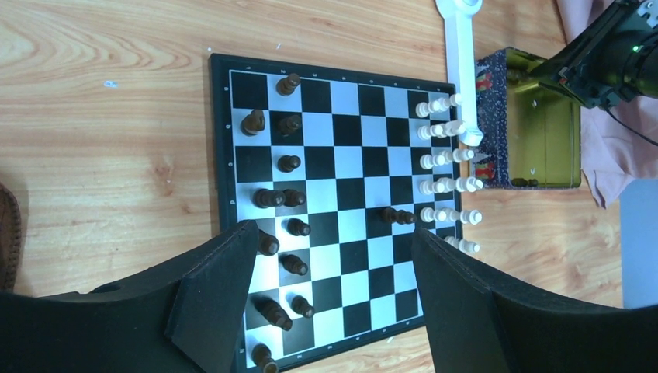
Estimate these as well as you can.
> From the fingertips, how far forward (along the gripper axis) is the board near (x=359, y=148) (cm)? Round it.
Approximately 17 cm.
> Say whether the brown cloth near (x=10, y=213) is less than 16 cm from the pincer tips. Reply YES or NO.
NO
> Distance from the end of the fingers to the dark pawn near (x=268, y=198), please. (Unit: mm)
Something like 135 mm.
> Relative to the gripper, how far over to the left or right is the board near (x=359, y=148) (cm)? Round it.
About 2 cm to the right.
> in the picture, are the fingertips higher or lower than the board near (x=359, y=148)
In the picture, the fingertips appear lower than the board near (x=359, y=148).
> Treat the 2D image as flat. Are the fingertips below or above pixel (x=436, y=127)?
In the 2D image, the fingertips are below pixel (x=436, y=127).
